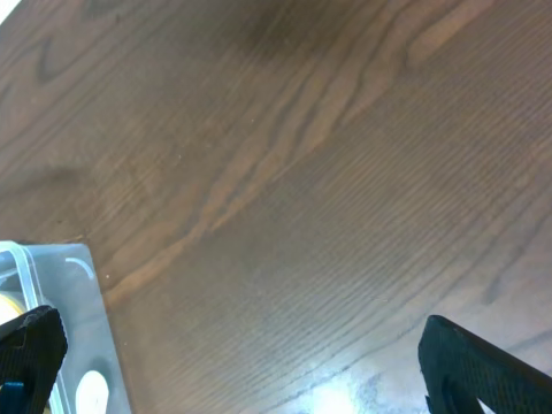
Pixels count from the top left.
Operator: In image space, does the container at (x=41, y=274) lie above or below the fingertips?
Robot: Above.
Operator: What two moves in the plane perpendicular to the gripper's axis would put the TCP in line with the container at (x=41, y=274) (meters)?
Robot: 0.16 meters to the left; 0.11 meters down.
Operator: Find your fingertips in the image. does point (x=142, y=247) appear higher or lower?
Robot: Higher.
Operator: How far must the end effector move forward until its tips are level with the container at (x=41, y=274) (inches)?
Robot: 7 inches.
